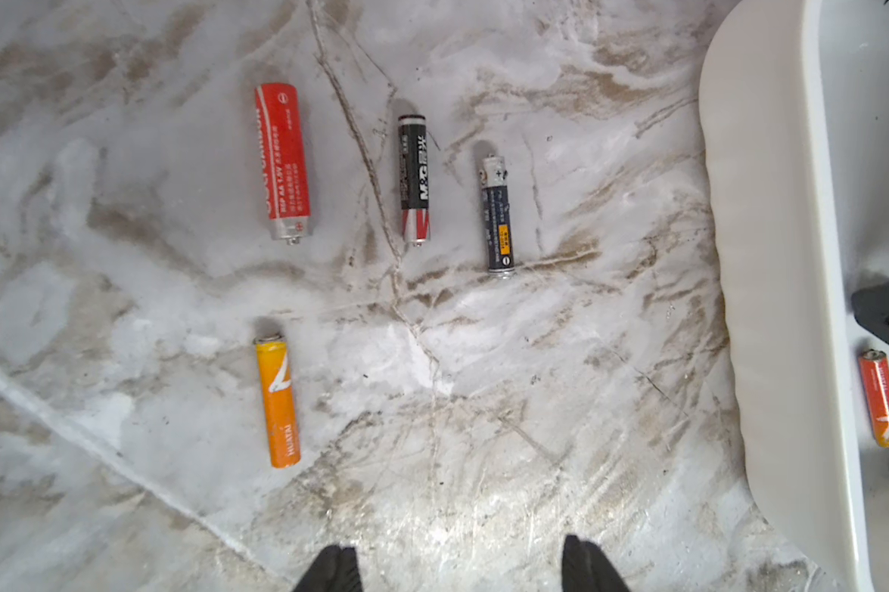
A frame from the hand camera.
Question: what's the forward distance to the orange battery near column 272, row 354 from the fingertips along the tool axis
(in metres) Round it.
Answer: 0.08 m

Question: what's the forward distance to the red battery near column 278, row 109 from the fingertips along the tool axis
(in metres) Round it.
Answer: 0.11 m

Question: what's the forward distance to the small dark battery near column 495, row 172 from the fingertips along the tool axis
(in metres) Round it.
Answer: 0.12 m

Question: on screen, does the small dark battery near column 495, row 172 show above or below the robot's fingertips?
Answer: above

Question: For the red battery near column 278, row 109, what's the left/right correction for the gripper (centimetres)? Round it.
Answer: 6 cm left

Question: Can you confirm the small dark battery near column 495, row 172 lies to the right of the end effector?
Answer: yep

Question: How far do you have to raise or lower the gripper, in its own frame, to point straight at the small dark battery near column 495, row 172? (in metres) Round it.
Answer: 0.04 m up

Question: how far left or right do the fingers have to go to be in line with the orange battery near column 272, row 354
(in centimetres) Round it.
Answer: 7 cm left

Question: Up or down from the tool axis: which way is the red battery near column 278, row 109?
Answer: up

